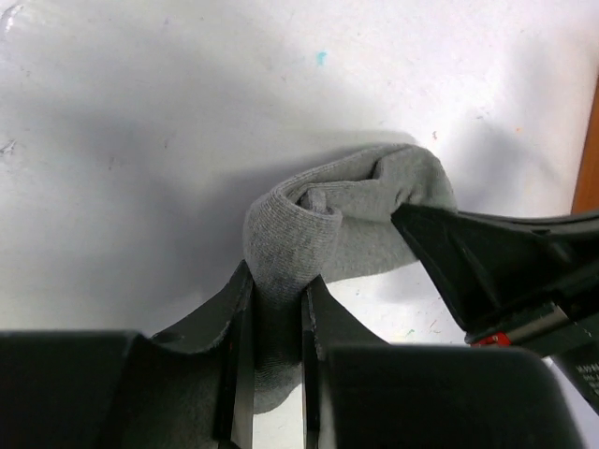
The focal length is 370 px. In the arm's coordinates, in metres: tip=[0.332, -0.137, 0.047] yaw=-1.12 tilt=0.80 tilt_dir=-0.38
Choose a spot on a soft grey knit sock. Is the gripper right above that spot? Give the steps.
Soft grey knit sock: pixel (323, 224)
Going straight down, the gripper lands at: (240, 240)
Gap right in the image ≈ 0.002 m
Gap up in the image ≈ 0.027 m
Image right, in the arm's axes = (cos(yaw), sin(yaw)) = (cos(-1.12), sin(-1.12)) = (0.436, -0.900)
Image up, in the arm's axes = (-sin(yaw), cos(yaw)) = (0.900, 0.436)
Move = gap right · image right + gap up · image up = 0.002 · (0.436, -0.900) + 0.027 · (0.900, 0.436) = (0.025, 0.010) m
Goal = tip + move = (0.332, -0.137) + (0.025, 0.010) = (0.357, -0.127) m
Distance to move = √(0.025² + 0.010²) = 0.027 m
Lined up (within 0.02 m)? 0.027 ≥ 0.02, so no
